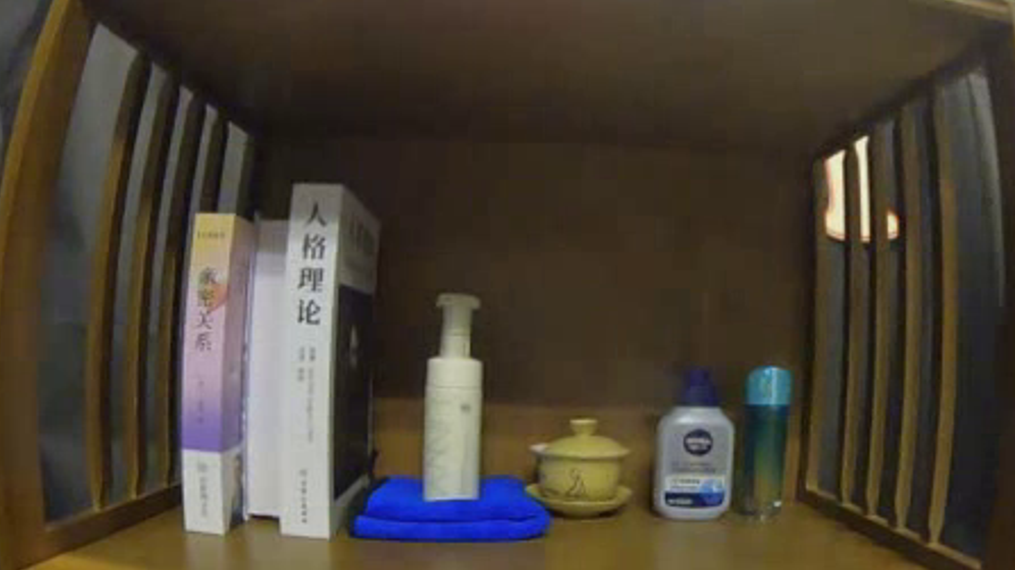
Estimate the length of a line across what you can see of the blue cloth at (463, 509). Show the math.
True size ≈ 12.5 cm
Endpoints: (362, 509), (543, 509)
Size in pixels = 543 − 362 = 181 px
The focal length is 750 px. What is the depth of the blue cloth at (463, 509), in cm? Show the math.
Depth = focal length × true size ÷ size in pixels = 750 × 12.5 ÷ 181 = 51.8 cm
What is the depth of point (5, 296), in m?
0.287
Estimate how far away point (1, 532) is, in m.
0.279
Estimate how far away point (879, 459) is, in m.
0.518
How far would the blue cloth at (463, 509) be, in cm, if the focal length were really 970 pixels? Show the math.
Depth = focal length × true size ÷ size in pixels = 970 × 12.5 ÷ 181 = 67.0 cm
